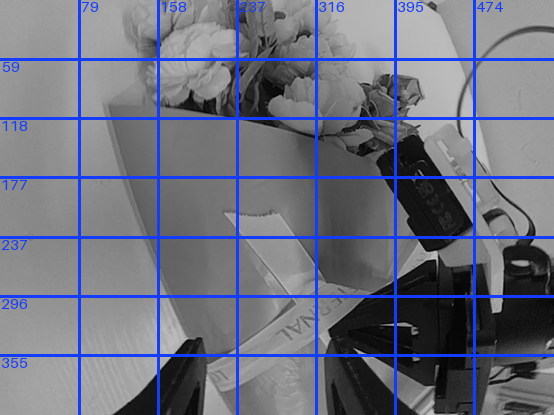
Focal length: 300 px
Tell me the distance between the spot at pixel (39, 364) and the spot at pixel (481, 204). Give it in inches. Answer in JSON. {"answer_in": 10.7}
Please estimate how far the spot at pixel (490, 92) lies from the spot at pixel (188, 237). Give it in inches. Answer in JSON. {"answer_in": 28.0}
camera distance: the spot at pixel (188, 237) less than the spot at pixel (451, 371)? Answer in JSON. {"answer": false}
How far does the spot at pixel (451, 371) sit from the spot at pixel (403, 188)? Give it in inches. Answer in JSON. {"answer_in": 3.5}
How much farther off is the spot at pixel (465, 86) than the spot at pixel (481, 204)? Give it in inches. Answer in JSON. {"answer_in": 16.2}
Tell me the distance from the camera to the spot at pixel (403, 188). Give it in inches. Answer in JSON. {"answer_in": 4.8}
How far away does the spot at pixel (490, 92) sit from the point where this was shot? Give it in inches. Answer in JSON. {"answer_in": 20.2}
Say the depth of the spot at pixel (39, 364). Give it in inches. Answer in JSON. {"answer_in": 5.3}
